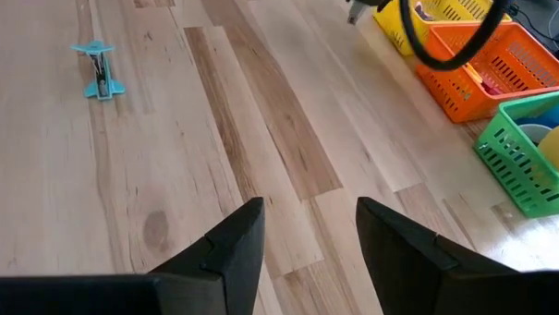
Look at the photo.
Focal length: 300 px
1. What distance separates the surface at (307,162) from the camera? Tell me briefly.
The depth is 0.269 meters.
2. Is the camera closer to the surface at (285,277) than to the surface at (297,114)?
Yes
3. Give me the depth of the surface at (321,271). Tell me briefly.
The camera is 0.220 meters from the surface at (321,271).
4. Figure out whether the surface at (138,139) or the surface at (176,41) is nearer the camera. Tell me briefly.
Going with the surface at (138,139).
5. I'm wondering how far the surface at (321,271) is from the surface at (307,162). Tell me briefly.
My estimate is 0.094 meters.
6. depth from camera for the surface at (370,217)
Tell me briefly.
Maybe 0.091 meters.
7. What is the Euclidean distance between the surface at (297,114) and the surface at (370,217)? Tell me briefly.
Around 0.216 meters.
